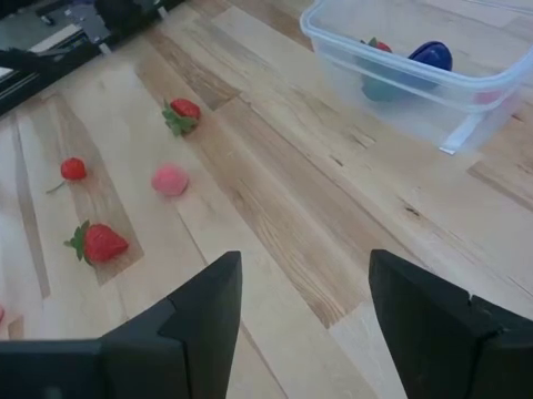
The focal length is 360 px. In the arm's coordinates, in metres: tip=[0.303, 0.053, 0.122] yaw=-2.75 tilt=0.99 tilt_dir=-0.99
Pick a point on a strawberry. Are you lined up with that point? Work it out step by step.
Strawberry: pixel (97, 243)
Where the gripper would land, going straight down: (352, 357)
Offset right in the picture: about -0.201 m
Offset up in the picture: about 0.097 m
Picture right, in the arm's axes = (cos(yaw), sin(yaw)) = (cos(-2.75), sin(-2.75)) = (-0.924, -0.382)
Picture up, in the arm's axes = (-sin(yaw), cos(yaw)) = (0.382, -0.924)
Move = offset right * picture right + offset up * picture up = -0.201 * (-0.924, -0.382) + 0.097 * (0.382, -0.924) = (0.223, -0.013) m
New position = tip + move = (0.303, 0.053) + (0.223, -0.013) = (0.526, 0.040) m
Length of the move = sqrt(0.223^2 + (-0.013)^2) = 0.223 m
Lined up (within 0.02 m)? 0.223 >= 0.02, so no
